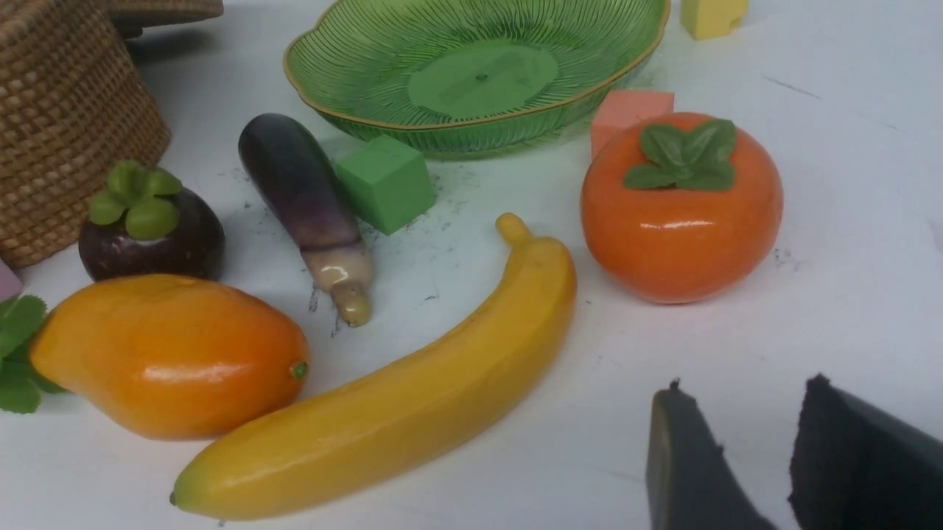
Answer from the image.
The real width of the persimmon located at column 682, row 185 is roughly 8.2 centimeters.
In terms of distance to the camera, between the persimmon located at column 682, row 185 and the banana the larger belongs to the persimmon.
